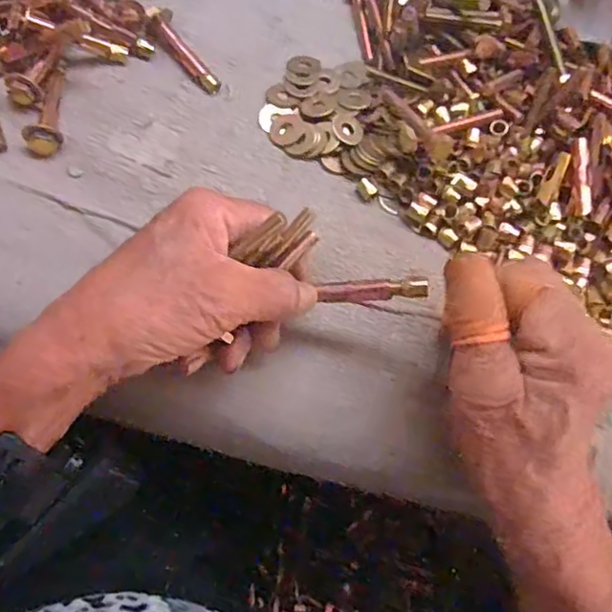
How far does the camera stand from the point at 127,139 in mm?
328

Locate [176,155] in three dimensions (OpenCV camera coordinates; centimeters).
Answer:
(-7.5, -8.7, 33.4)

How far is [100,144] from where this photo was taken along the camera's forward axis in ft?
1.055

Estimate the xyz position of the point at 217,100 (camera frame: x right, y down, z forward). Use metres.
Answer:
(-0.054, -0.125, 0.350)

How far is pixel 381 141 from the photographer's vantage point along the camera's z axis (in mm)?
344

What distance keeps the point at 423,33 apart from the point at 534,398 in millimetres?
245

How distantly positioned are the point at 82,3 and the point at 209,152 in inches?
4.91

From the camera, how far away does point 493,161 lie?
1.088 feet

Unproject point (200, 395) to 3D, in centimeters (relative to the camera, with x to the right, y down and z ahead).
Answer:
(-5.0, 4.2, 28.4)

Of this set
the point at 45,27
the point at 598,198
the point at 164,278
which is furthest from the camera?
the point at 598,198

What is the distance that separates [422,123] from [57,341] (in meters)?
0.236

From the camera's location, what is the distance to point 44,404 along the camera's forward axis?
0.756 feet

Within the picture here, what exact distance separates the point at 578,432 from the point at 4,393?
0.221 m

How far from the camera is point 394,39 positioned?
1.225 feet

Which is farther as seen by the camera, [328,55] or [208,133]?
[328,55]

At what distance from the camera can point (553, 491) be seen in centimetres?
24.6

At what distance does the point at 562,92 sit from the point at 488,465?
0.222 metres

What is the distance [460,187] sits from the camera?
0.329 m

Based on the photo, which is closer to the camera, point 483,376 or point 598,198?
point 483,376

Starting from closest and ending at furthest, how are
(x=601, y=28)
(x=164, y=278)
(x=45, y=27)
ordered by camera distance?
(x=164, y=278) < (x=45, y=27) < (x=601, y=28)

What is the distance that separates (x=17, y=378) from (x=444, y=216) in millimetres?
227

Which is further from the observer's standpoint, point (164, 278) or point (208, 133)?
point (208, 133)

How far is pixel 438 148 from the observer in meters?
0.339
